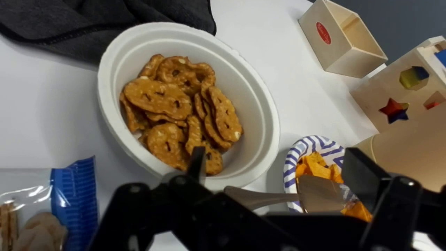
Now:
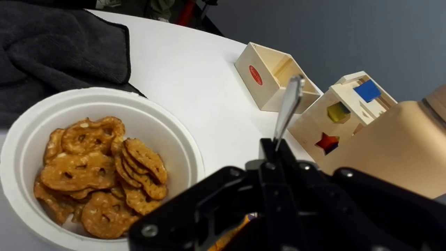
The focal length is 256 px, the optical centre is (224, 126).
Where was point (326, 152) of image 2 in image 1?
[390, 120]
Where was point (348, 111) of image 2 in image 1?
[424, 78]
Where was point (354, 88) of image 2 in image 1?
[435, 53]
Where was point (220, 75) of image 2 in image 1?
[286, 31]
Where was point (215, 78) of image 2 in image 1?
[282, 34]
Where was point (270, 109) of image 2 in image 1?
[335, 70]
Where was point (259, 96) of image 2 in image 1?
[325, 56]
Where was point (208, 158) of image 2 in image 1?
[281, 112]
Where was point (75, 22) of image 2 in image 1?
out of view
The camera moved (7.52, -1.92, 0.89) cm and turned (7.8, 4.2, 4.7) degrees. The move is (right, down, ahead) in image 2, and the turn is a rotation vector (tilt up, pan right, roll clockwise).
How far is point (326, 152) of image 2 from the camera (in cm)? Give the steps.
Same point in image 1: (390, 120)
Lens distortion: small
Without the rotation = (390, 120) rotated by (-7.8, -4.2, -4.7) degrees = (365, 142)
Shift in x = 365 - 326 = 39 px
Pixels from centre = 365 - 224 = 141 px
Depth = (focal length · move right - pixels from centre · move ahead) / shift = (256 · 7.52 - 141 · 0.89) / 39 = (1925.12 - 125.49) / 39 = 1799.63 / 39 = 46.1 cm
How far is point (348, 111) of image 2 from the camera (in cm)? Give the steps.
Same point in image 1: (424, 78)
Lens distortion: small
Without the rotation = (424, 78) rotated by (-7.8, -4.2, -4.7) degrees = (389, 101)
Shift in x = 389 - 348 = 41 px
Pixels from centre = 389 - 224 = 165 px
Depth = (focal length · move right - pixels from centre · move ahead) / shift = (256 · 7.52 - 165 · 0.89) / 41 = (1925.12 - 146.85) / 41 = 1778.27 / 41 = 43.4 cm
